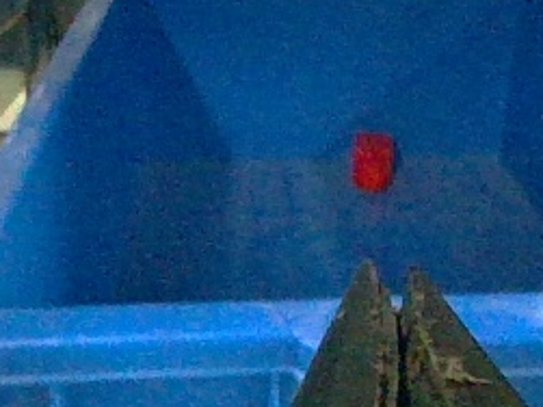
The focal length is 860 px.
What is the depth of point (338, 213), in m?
0.68
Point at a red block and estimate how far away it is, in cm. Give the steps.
Pixel: (373, 163)
Edges: (373, 133), (373, 191)
Size in the image = 191 − 133 = 58 px
Physical size ≈ 4.9 cm
Distance from the camera = focal length × physical size / size in the image = 860 × 4.9 / 58 = 72.7 cm
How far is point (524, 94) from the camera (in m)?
0.72
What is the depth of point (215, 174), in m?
0.73
